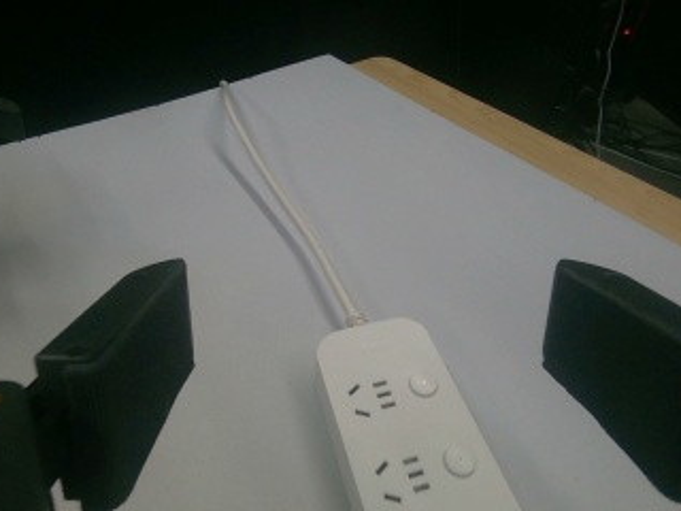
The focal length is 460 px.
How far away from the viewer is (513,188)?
430mm

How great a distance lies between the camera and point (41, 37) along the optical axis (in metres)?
0.58

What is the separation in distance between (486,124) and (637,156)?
1518 mm

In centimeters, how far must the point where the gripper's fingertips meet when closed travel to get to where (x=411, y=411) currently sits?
14.7

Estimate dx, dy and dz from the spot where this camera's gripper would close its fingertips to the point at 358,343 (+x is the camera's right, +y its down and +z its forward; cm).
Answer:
(0.7, 4.4, 15.2)

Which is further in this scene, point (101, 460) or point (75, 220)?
point (75, 220)

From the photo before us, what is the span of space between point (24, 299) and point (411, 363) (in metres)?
0.27

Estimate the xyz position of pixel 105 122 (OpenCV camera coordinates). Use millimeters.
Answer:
(-258, -146, 492)

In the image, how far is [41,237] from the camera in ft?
1.18

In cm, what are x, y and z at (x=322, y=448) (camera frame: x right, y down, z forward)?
(-1.0, 10.6, 25.3)

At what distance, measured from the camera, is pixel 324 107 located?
1.745ft

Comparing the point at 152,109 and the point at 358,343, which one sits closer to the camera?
the point at 358,343

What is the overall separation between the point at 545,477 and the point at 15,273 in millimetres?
374

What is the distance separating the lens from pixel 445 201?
0.41 m

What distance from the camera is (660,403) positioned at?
71 millimetres

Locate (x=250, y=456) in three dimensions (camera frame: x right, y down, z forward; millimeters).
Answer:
(-49, 109, 247)

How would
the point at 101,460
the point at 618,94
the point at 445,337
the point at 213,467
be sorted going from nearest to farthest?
the point at 101,460, the point at 213,467, the point at 445,337, the point at 618,94

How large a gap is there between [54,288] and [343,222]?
0.23 m

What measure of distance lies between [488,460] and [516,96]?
1850 millimetres

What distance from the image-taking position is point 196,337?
0.30m

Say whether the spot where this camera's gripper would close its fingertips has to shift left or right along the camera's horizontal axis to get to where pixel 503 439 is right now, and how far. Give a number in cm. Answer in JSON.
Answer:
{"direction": "right", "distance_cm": 8.7}

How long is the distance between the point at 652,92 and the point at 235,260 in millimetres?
1876

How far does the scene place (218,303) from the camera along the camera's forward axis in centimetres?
32.1

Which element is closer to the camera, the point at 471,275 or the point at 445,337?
the point at 445,337

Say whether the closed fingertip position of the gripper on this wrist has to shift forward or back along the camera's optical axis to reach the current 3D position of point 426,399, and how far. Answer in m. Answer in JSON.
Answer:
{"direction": "forward", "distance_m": 0.129}

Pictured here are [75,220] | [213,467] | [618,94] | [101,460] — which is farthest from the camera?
[618,94]

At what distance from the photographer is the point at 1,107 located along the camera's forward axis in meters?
0.28
